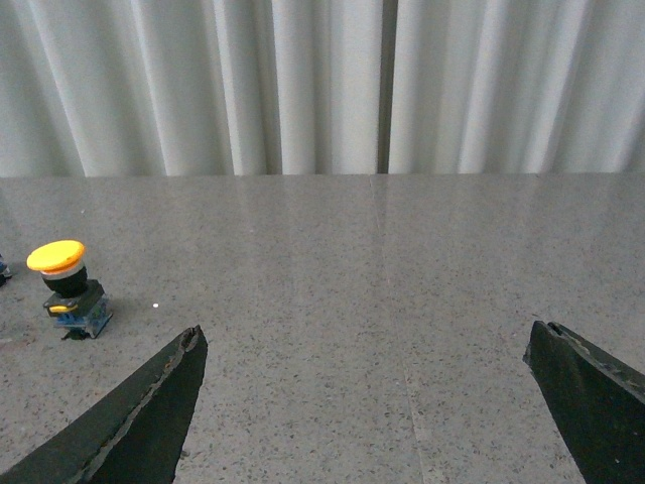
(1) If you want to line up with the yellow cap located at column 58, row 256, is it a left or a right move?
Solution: left
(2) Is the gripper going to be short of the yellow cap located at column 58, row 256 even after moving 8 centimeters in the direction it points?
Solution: yes
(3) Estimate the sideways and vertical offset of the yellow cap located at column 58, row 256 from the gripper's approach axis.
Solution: left by 20.3 centimeters and down by 8.3 centimeters
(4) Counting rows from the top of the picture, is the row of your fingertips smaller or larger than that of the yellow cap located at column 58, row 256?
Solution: larger
